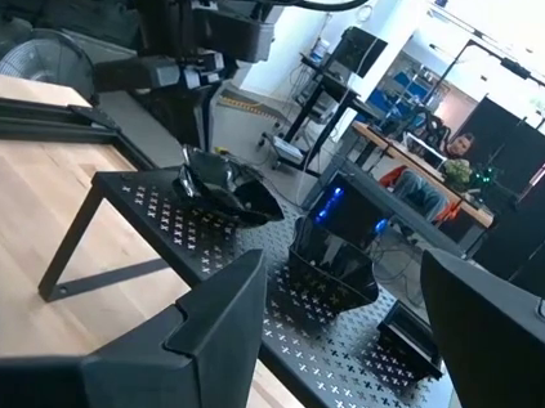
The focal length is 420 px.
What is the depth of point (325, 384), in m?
0.271
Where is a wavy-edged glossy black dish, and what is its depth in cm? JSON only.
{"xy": [220, 187], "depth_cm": 37.6}
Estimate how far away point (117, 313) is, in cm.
40.1
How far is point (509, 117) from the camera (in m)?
4.198
